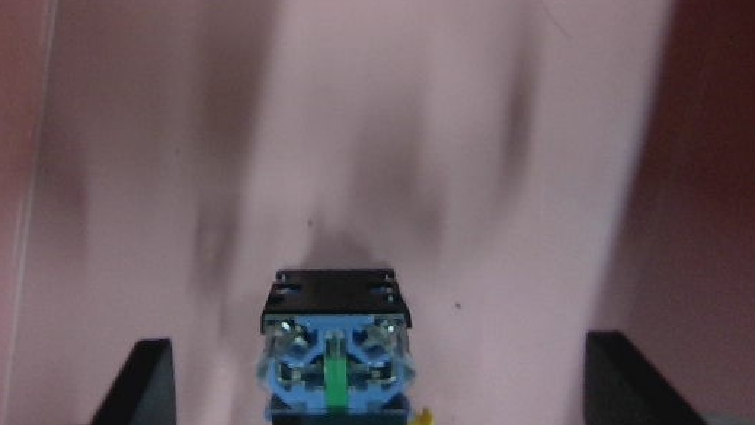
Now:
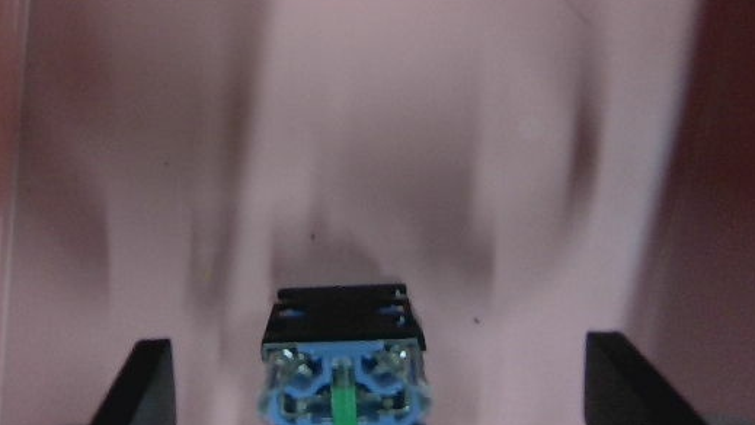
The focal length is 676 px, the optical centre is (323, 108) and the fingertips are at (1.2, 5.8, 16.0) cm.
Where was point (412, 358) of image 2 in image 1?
[398, 333]
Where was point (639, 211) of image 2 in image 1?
[609, 211]
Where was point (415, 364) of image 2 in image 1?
[401, 339]
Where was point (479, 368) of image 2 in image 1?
[458, 350]
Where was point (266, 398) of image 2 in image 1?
[265, 365]
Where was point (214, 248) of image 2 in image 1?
[218, 232]
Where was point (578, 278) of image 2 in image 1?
[552, 272]
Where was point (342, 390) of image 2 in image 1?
[334, 360]
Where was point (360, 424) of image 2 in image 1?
[349, 392]
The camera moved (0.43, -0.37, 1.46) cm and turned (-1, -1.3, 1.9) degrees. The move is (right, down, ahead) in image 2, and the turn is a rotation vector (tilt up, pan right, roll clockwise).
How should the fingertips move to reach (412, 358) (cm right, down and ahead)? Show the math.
Match in image 1: (398, 333)
Lens distortion: small
Without the rotation = (398, 333) rotated by (1, 1.3, -1.9) degrees = (420, 318)
Shift in y = 318 - 358 = -40 px
Pixels from centre = 318 - 108 = 210 px
Depth = (focal length * move down - pixels from centre * move ahead) / shift = (676 * (-0.37) - 210 * 1.46) / (-40) = (-250.12 - 306.6) / (-40) = -556.72 / (-40) = 13.9 cm
Right of the camera = (x - centre x) * depth / focal length = (412 - 323) * 13.9 / 676 = 1.8 cm
Down from the camera = (y - centre y) * depth / focal length = (358 - 108) * 13.9 / 676 = 5.1 cm
From the fingertips = (right, down, depth) - fingertips = (1.8, 5.1, 13.9) - (1.2, 5.8, 16.0) = (0.6, -0.7, -2.1) cm
Between the fingers? yes
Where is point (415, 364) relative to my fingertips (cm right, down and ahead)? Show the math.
Match in image 1: (401, 339)
Lens distortion: small
Without the rotation = (401, 339) rotated by (1, 1.3, -1.9) degrees = (423, 324)
Shift in y = 324 - 364 = -40 px
Pixels from centre = 324 - 108 = 216 px
Depth = (focal length * move down - pixels from centre * move ahead) / shift = (676 * (-0.37) - 216 * 1.46) / (-40) = (-250.12 - 315.36) / (-40) = -565.48 / (-40) = 14.1 cm
Right of the camera = (x - centre x) * depth / focal length = (415 - 323) * 14.1 / 676 = 1.9 cm
Down from the camera = (y - centre y) * depth / focal length = (364 - 108) * 14.1 / 676 = 5.3 cm
From the fingertips = (right, down, depth) - fingertips = (1.9, 5.3, 14.1) - (1.2, 5.8, 16.0) = (0.7, -0.5, -1.9) cm
Between the fingers? yes
